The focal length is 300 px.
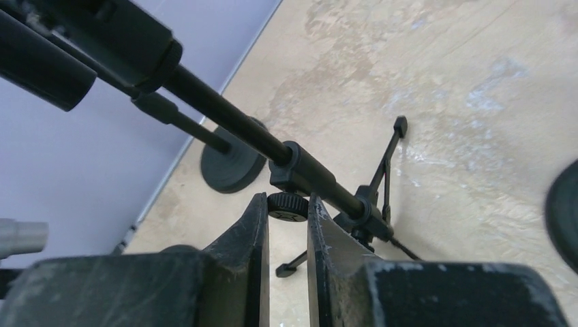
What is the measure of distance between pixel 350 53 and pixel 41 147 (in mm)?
424

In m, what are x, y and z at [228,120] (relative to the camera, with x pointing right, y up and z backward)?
(-0.026, 0.018, -0.115)

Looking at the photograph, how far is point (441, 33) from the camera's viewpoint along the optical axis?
0.31 m

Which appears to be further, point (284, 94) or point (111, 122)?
point (111, 122)

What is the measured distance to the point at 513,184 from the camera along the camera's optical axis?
0.23m

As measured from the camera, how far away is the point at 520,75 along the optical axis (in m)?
0.26

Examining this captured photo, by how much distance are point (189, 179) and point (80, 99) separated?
24.3 centimetres

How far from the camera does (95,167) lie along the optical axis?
445mm

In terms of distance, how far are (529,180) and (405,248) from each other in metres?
0.11

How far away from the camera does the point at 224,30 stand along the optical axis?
506 mm

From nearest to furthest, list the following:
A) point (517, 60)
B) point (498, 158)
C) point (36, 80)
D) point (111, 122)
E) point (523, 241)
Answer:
1. point (36, 80)
2. point (523, 241)
3. point (498, 158)
4. point (517, 60)
5. point (111, 122)

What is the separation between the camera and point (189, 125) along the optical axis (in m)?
0.33

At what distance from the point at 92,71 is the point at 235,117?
15.8cm

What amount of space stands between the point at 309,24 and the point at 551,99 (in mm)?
309

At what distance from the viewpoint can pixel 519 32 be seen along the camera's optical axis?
272mm

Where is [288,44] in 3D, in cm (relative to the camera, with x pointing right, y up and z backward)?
(-0.9, 18.2, -43.7)

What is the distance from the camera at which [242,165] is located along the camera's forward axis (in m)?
0.37

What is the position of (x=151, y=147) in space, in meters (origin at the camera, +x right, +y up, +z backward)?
(-0.238, 0.034, -0.491)

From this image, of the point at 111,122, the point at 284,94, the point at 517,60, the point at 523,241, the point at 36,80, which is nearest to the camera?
the point at 36,80

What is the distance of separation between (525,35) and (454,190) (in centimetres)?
16.0

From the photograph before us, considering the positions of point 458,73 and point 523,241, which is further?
point 458,73

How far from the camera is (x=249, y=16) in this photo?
527mm
